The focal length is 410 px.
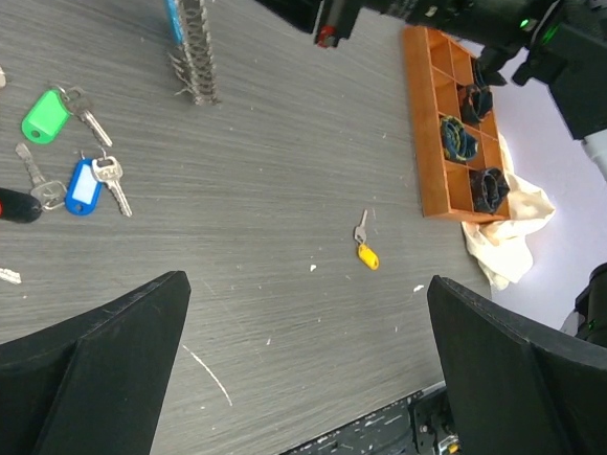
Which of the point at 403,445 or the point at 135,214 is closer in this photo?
the point at 135,214

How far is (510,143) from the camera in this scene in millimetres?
884

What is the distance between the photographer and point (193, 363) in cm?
37.1

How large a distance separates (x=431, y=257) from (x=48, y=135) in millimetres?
571

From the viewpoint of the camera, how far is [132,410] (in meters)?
0.103

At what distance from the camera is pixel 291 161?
49.9 cm

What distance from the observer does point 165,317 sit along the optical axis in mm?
126

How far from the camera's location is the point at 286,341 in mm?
448

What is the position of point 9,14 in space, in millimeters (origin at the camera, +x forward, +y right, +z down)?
(316, -223, -162)

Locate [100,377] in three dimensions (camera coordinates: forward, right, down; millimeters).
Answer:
(88, -43, 32)

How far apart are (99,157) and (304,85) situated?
0.286 meters

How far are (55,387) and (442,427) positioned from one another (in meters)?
0.653

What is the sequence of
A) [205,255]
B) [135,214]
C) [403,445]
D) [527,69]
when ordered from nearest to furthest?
[527,69]
[135,214]
[205,255]
[403,445]

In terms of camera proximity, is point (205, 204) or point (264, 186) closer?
point (205, 204)

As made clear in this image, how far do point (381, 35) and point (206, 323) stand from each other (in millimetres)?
563

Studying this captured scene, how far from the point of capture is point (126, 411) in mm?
100

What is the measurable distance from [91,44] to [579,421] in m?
0.414

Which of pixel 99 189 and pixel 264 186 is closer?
pixel 99 189

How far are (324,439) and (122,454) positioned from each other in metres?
0.416

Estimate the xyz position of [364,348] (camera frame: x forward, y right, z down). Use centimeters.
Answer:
(53.7, 8.1, 16.0)

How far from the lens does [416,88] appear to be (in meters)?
0.714

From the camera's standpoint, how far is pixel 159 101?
1.280 feet

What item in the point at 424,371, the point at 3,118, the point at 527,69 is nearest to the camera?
the point at 527,69
